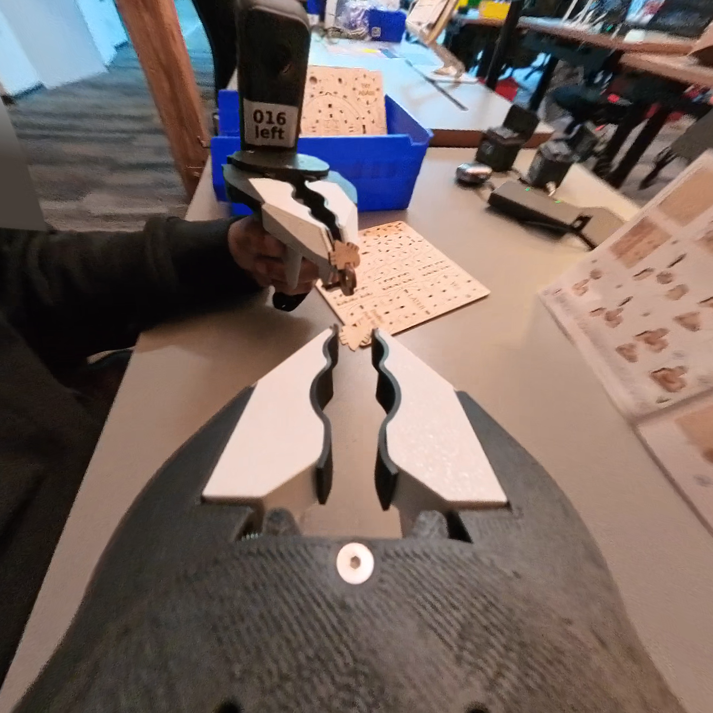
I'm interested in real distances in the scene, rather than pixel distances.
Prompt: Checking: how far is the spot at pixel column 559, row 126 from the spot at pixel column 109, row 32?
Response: 5.59 meters

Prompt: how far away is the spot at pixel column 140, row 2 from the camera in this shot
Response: 1.18 meters

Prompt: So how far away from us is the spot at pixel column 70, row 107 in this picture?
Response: 2.73 meters

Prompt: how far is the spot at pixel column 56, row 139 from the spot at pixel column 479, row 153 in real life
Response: 3.29 meters

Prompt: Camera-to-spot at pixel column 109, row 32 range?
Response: 3.88 meters

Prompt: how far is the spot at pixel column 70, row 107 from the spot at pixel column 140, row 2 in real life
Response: 2.50 meters

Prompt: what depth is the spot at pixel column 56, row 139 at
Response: 2.29 meters

